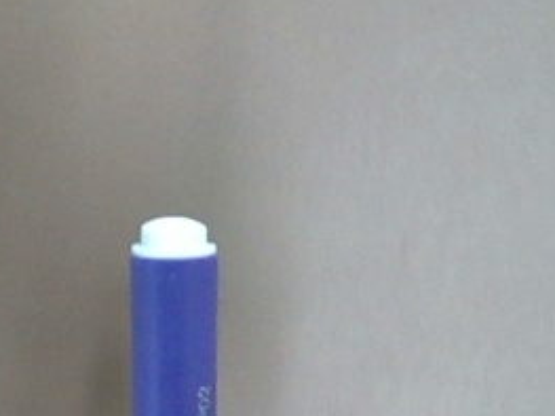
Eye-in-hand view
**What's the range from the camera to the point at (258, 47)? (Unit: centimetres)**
The depth is 34 cm.

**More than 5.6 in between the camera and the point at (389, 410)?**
yes

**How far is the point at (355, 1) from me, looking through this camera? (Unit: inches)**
Looks like 13 in.

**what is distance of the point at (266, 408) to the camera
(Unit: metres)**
0.33 m from the camera.

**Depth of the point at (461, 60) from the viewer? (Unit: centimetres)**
Somewhere near 34 cm.

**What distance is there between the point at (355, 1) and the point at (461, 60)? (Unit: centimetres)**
Just about 5 cm.

